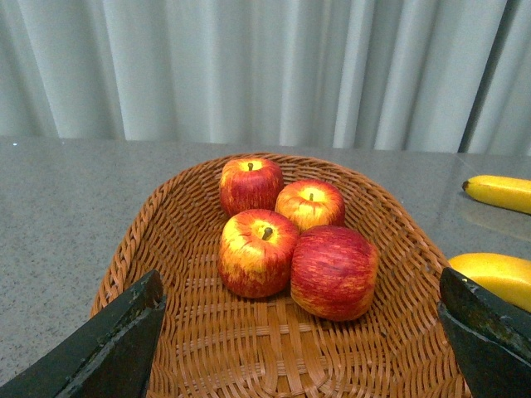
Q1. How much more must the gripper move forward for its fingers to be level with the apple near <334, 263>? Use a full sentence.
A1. The approach depth from the fingertips to the apple near <334, 263> is about 96 mm.

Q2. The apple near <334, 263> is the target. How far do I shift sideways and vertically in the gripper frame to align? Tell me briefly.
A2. Move 37 mm right and 81 mm down.

